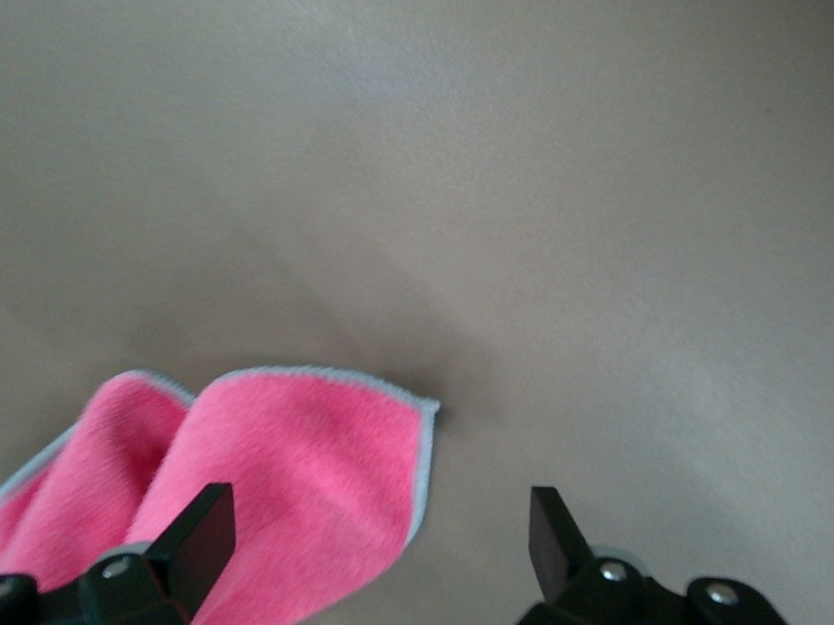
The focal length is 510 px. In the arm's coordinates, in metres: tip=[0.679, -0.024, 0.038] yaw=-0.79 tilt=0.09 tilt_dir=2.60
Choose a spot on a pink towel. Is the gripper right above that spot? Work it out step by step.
Pink towel: at (322, 449)
Going straight down, the gripper lands at: (399, 453)
Offset right in the picture ~ -0.028 m
Offset up in the picture ~ 0.004 m
Picture right, in the arm's axes = (cos(yaw), sin(yaw)) = (cos(-0.79), sin(-0.79)) = (0.704, -0.710)
Picture up, in the arm's axes = (-sin(yaw), cos(yaw)) = (0.710, 0.704)
Move = offset right * picture right + offset up * picture up = -0.028 * (0.704, -0.710) + 0.004 * (0.710, 0.704) = (-0.017, 0.023) m
New position = tip + move = (0.679, -0.024) + (-0.017, 0.023) = (0.662, -0.001) m
Distance to move = sqrt((-0.017)**2 + 0.023**2) = 0.029 m
Lined up (within 0.02 m)? 0.029 >= 0.02, so no
